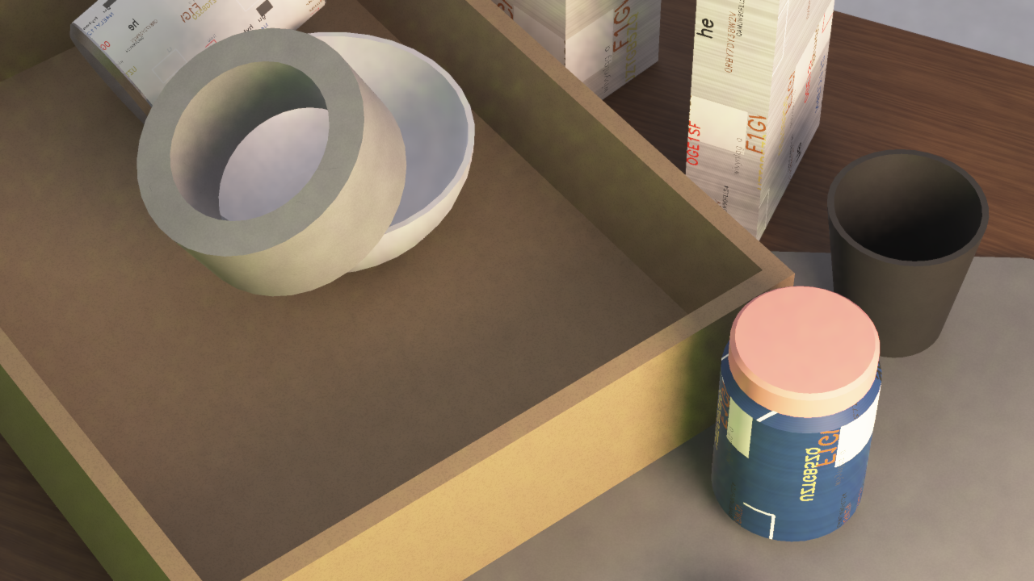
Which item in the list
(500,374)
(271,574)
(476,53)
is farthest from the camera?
(476,53)

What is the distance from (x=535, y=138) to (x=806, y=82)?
0.13m

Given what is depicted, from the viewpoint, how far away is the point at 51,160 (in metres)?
1.18

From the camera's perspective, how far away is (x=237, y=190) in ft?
3.77

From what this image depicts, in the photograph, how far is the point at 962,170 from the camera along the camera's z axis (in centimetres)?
106.9

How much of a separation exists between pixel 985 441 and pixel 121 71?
43.9cm

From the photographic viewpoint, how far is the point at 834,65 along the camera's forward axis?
122.8cm

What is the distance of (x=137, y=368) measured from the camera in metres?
1.09

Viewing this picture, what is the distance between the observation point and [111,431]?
3.501ft

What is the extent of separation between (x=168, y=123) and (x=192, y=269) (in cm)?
10.6

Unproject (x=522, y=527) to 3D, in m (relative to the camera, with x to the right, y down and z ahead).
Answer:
(0.002, 0.102, 1.020)

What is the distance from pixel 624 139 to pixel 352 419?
178 millimetres

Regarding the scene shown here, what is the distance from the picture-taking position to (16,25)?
3.937ft

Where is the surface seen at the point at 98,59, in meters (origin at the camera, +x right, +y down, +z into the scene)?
(-0.200, -0.111, 1.134)

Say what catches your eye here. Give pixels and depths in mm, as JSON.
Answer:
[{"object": "jar", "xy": [796, 413], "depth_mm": 959}]

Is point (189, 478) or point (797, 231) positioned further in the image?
point (797, 231)

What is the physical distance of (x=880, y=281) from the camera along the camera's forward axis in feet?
3.43

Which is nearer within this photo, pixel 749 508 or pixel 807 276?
pixel 749 508
